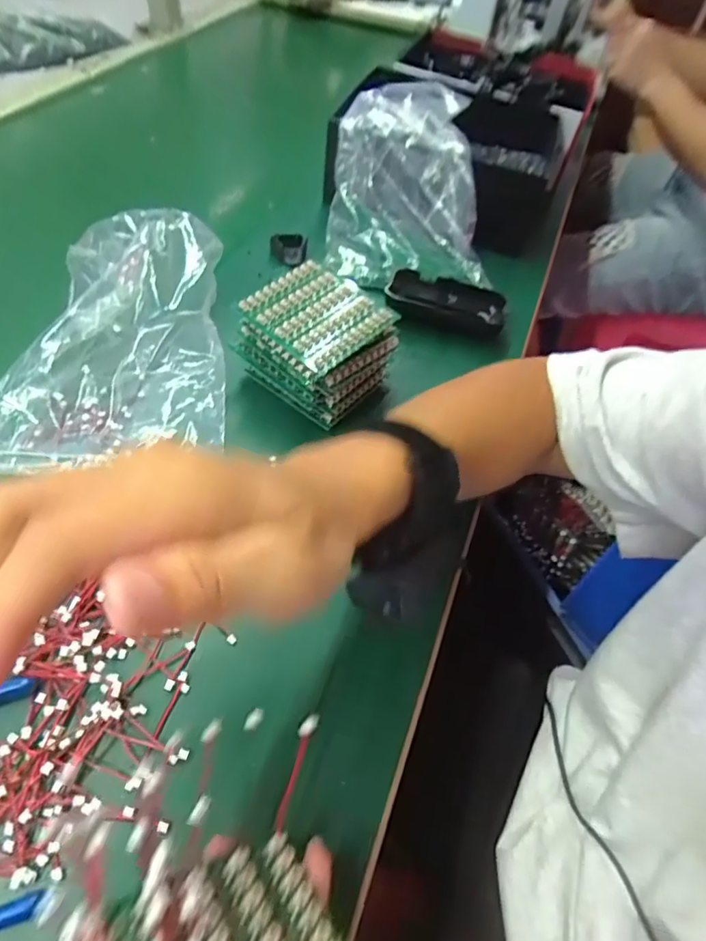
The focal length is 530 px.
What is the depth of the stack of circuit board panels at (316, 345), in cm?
39.8
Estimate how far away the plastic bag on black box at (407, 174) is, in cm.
53.4
